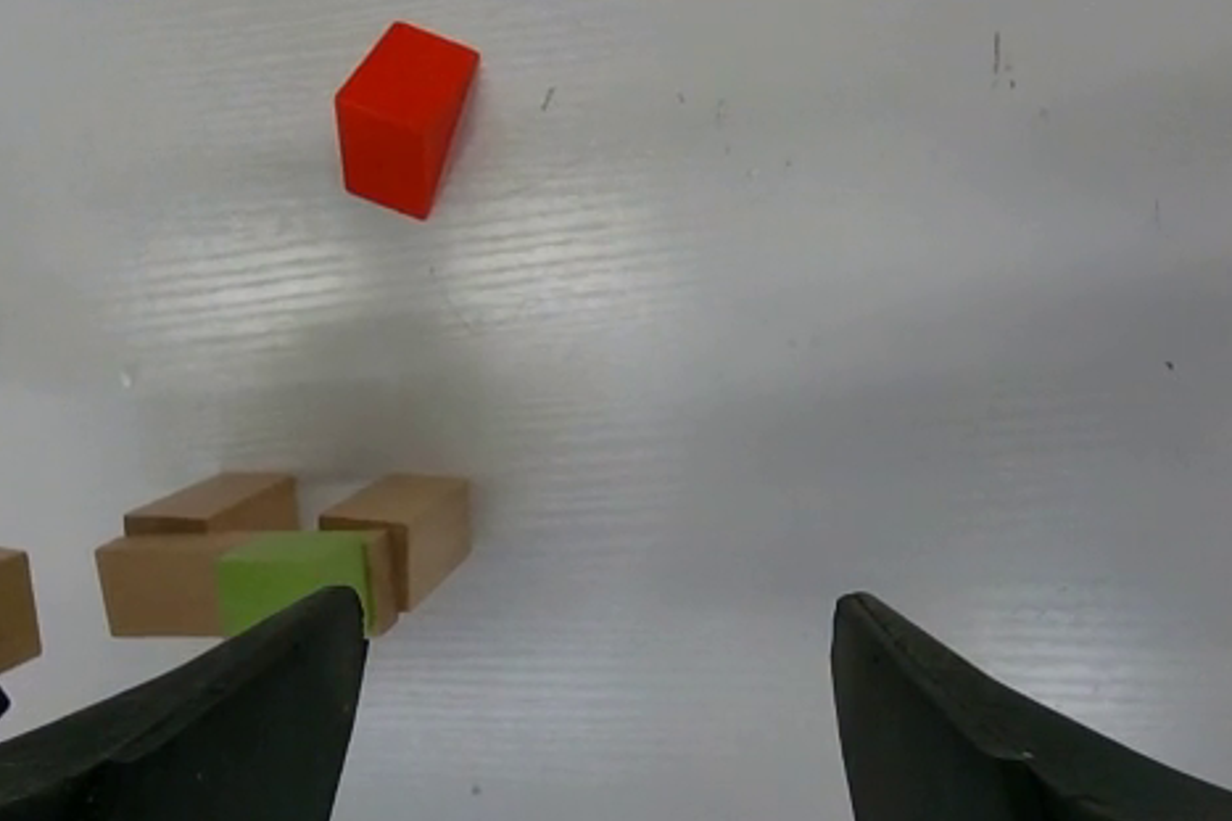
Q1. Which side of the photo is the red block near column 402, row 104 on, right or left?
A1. left

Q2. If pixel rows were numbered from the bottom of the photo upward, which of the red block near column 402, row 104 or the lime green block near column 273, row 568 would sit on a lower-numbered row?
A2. the lime green block

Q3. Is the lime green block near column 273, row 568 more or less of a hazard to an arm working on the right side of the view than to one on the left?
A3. less

